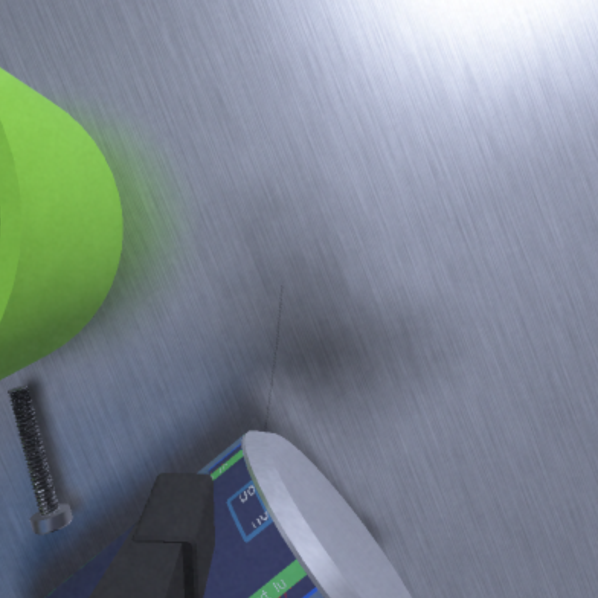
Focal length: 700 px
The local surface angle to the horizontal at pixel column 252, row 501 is 51°.
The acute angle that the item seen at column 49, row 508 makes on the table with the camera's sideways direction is 77°.
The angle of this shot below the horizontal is 85°.
